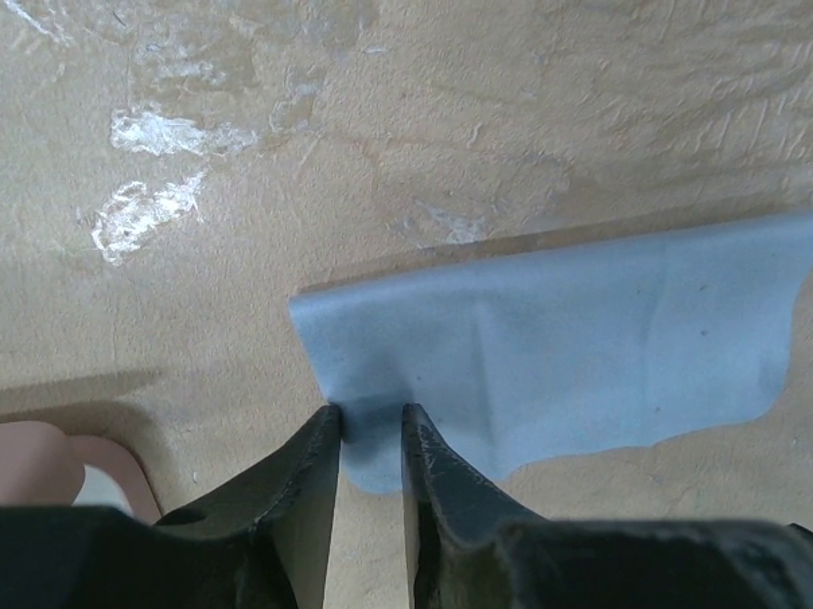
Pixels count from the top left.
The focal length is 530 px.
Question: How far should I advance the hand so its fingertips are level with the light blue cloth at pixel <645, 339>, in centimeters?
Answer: 1.5 centimeters

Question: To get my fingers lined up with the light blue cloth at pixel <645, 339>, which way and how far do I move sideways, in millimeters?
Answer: 78 millimeters right

